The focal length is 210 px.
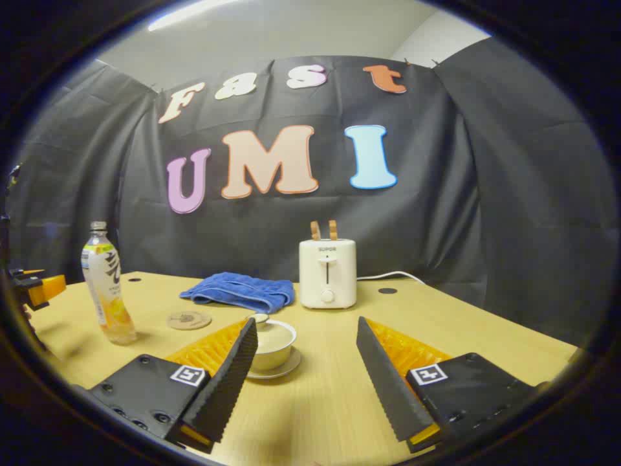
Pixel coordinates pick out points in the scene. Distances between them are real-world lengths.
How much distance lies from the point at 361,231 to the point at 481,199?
52.4 centimetres

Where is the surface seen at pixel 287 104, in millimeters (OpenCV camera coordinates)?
(-105, -668, 778)

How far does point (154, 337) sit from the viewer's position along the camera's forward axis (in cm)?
23.7

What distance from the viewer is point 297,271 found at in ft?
2.596

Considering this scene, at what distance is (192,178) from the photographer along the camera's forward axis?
834 mm

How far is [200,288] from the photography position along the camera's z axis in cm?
47.2

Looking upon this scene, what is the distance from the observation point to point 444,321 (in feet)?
0.993

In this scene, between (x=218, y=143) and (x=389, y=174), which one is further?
(x=218, y=143)

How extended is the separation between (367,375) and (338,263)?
28.5 cm

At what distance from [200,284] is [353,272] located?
0.421 m

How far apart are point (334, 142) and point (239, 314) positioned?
755 mm

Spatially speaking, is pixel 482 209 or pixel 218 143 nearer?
pixel 482 209

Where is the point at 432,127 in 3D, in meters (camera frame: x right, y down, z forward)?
(0.517, -0.512, 0.666)

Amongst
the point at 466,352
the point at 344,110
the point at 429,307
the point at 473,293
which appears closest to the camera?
the point at 466,352

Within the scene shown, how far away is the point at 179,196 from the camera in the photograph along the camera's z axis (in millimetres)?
843

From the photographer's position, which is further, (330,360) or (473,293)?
(473,293)

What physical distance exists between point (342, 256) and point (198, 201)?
0.718m

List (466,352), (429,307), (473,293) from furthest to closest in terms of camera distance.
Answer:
(473,293), (429,307), (466,352)

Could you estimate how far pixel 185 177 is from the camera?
2.766ft

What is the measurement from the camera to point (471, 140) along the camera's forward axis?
1.976 feet

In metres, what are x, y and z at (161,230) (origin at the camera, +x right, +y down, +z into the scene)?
(-0.749, -0.017, 0.849)

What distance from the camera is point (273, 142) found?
30.54 inches

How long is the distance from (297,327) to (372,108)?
0.964 meters
